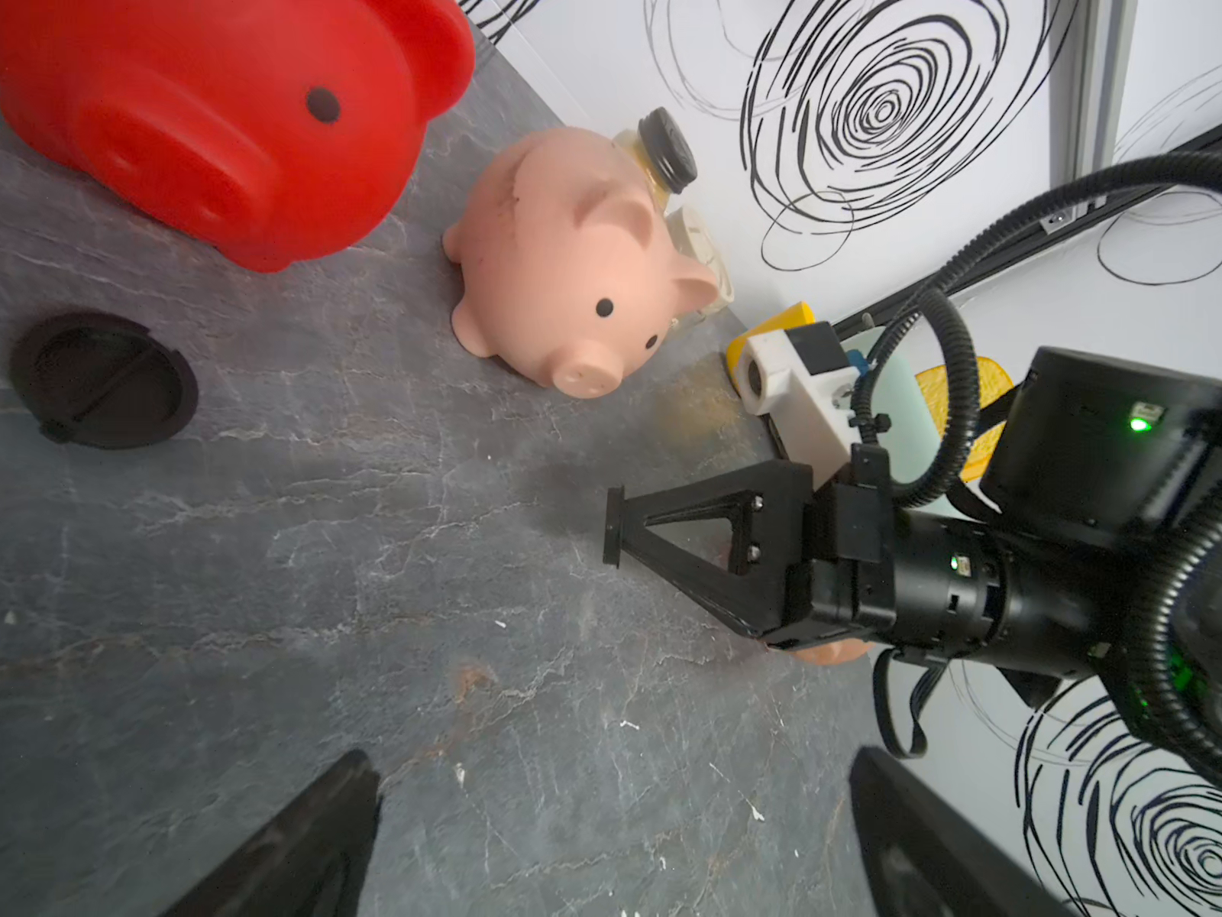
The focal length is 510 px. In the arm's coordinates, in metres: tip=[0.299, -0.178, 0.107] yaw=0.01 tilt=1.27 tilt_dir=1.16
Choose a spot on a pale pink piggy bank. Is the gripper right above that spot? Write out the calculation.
Pale pink piggy bank: at (578, 278)
Where the gripper would land: (330, 781)
Gap right in the picture ≈ 0.014 m
Gap up in the picture ≈ 0.165 m
Picture right, in the arm's axes = (cos(yaw), sin(yaw)) = (cos(0.01), sin(0.01)) = (1.000, 0.010)
Picture up, in the arm's axes = (-sin(yaw), cos(yaw)) = (-0.010, 1.000)
Move = gap right * picture right + gap up * picture up = 0.014 * (1.000, 0.010) + 0.165 * (-0.010, 1.000) = (0.012, 0.165) m
New position = tip + move = (0.299, -0.178) + (0.012, 0.165) = (0.311, -0.013) m
Distance to move = sqrt(0.012^2 + 0.165^2) = 0.165 m
Lined up (within 0.02 m)? 0.165 >= 0.02, so no
